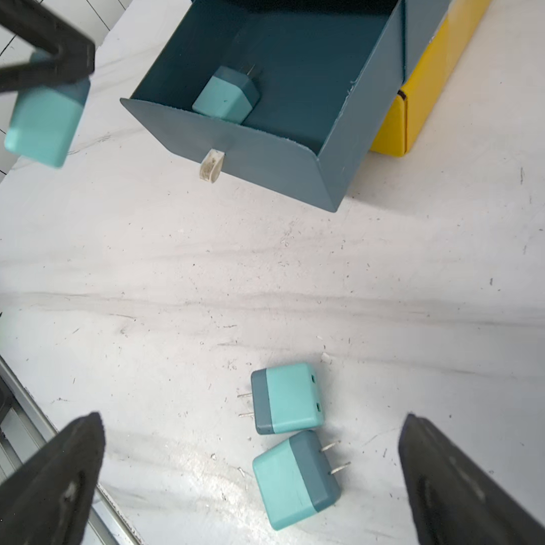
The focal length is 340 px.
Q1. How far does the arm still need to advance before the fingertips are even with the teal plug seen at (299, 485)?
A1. 6.6 cm.

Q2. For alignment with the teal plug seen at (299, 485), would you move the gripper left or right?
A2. Right.

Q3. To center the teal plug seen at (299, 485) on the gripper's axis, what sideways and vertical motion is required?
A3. Right: 2.9 cm and down: 13.6 cm.

